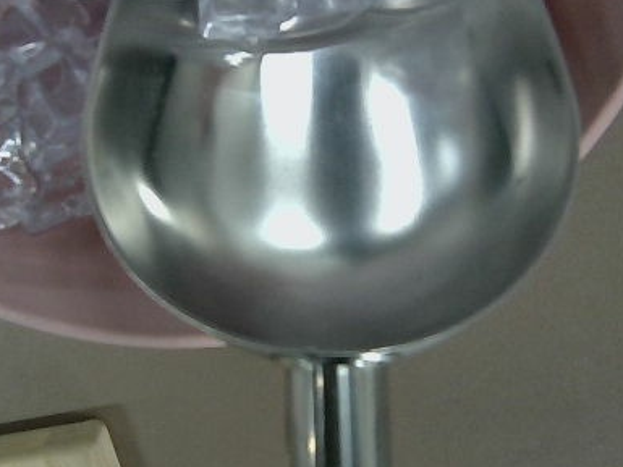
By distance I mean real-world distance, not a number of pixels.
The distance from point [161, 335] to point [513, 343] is 15.0 centimeters.
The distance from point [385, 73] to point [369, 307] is 4.8 centimeters.
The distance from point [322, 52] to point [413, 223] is 4.1 centimeters.
